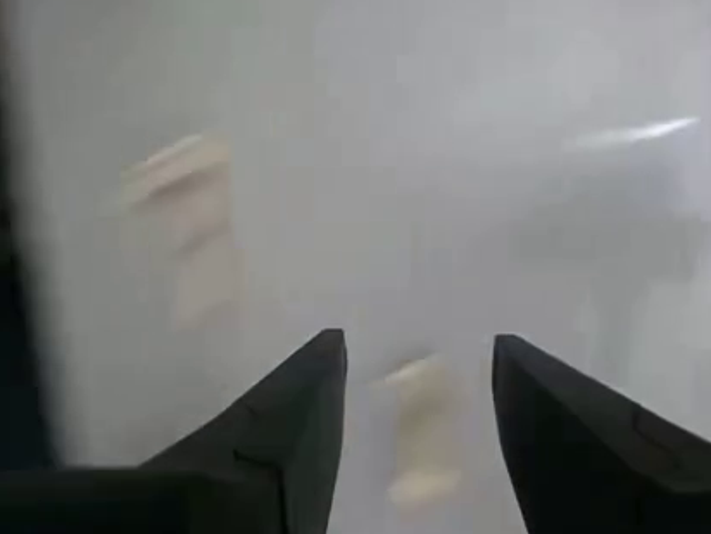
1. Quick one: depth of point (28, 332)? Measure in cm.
45.0 centimetres
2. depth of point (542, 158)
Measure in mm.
291 millimetres
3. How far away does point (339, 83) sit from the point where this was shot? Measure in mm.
330 millimetres
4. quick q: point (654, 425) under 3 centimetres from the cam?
No
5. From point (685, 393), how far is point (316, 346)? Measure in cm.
25.5 centimetres
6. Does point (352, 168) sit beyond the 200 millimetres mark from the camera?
Yes
